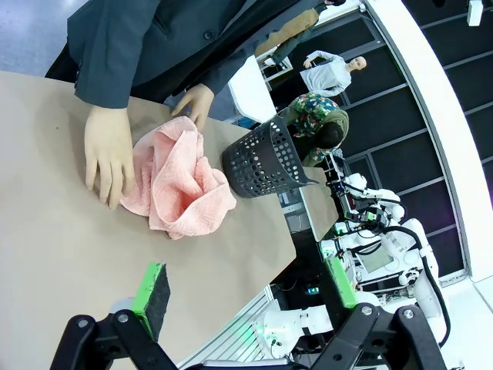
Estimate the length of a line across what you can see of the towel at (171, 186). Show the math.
Actual size ≈ 24.1 cm
Edges: (143, 137), (198, 234)
Apparent size = √((198 - 143)² + (234 - 137)²) = 112 px
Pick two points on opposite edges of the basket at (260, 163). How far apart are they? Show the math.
Actual size ≈ 20.7 cm
Edges: (246, 134), (278, 192)
Apparent size = √((278 - 246)² + (192 - 134)²) = 66 px
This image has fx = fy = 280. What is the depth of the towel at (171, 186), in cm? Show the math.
Distance = focal length × actual size / apparent size = 280 × 24.1 / 112 = 60.2 cm
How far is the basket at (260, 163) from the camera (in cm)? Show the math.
Distance = focal length × actual size / apparent size = 280 × 20.7 / 66 = 87.8 cm
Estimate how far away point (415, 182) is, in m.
4.269
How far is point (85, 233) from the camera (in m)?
0.411
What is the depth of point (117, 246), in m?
0.460
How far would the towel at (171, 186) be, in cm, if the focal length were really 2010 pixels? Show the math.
Distance = focal length × actual size / apparent size = 2010 × 24.1 / 112 = 432.5 cm
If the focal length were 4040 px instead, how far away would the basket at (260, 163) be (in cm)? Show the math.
Distance = focal length × actual size / apparent size = 4040 × 20.7 / 66 = 1267.1 cm
